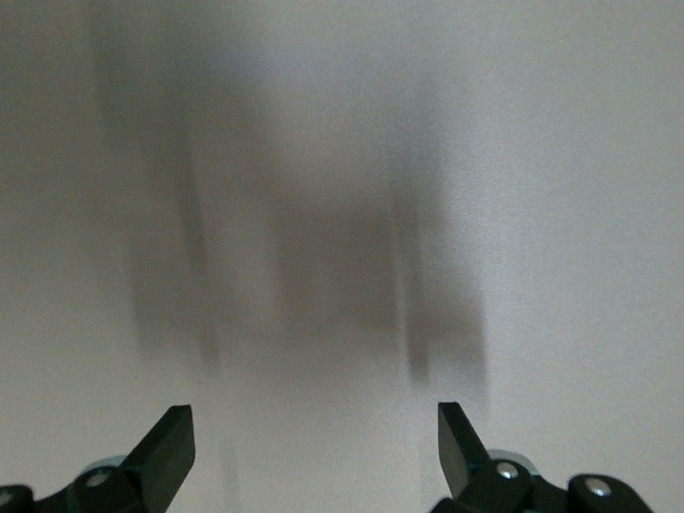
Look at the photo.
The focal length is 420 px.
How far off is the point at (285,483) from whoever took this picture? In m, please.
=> Approximately 0.195 m
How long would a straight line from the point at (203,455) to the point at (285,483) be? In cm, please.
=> Approximately 4.2 cm
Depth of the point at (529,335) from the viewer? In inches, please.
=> Approximately 7.0 in
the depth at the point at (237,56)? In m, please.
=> Approximately 0.173 m
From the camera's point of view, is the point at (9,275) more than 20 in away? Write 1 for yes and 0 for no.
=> 0
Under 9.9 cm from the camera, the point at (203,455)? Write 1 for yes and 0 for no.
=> 0
